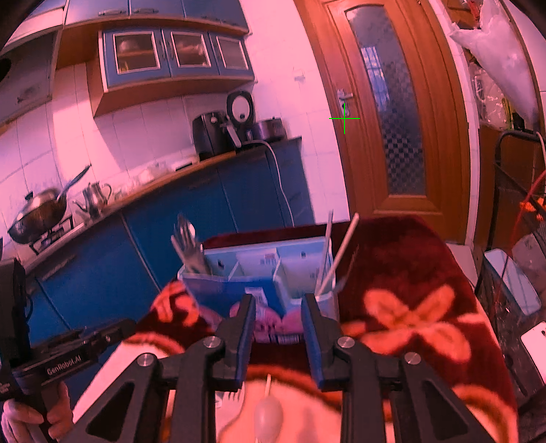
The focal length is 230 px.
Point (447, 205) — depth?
Close to 1105 millimeters.
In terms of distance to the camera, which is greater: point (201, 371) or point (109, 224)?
Looks like point (109, 224).
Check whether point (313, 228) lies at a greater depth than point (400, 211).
No.
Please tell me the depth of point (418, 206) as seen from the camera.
Approximately 1230 millimeters.
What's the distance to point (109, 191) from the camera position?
About 916 millimeters from the camera.
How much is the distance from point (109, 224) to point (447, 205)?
Roughly 1718 millimeters in a straight line.
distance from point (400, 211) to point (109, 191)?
Just about 1722 millimeters.
